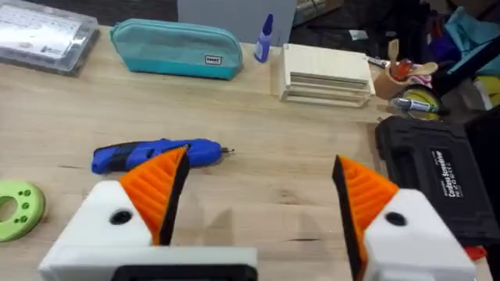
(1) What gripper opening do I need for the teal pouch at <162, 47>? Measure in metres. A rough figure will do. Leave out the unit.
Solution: 0.10
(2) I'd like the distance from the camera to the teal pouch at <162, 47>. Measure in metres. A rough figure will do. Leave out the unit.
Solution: 0.54
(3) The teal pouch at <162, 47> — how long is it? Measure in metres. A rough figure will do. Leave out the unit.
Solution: 0.24
